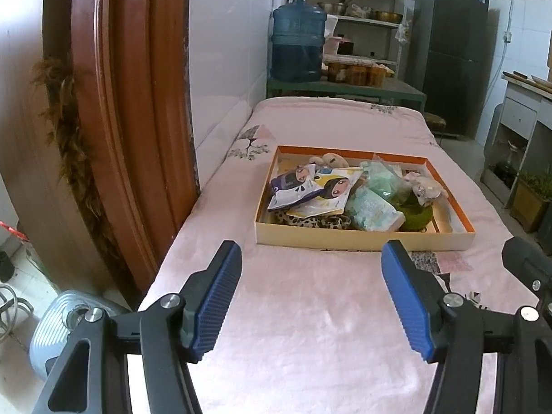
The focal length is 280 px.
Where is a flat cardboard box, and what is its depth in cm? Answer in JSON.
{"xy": [361, 241], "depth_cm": 33.6}
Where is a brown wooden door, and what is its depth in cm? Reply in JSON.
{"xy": [103, 83], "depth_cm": 25.2}
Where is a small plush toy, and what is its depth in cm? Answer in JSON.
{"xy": [427, 187], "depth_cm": 37.6}
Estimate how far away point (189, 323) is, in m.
0.066
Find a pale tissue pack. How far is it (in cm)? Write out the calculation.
Pixel: (373, 212)
Edge pixels: (349, 198), (393, 231)
Apparent span = sqrt((393 - 349)^2 + (231 - 198)^2) = 55 px
Physical span: about 7.5 cm
Depth = focal length * physical span / apparent span = 280 * 7.5 / 55 = 38.2 cm
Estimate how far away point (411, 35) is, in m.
2.274
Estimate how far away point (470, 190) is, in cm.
50.6
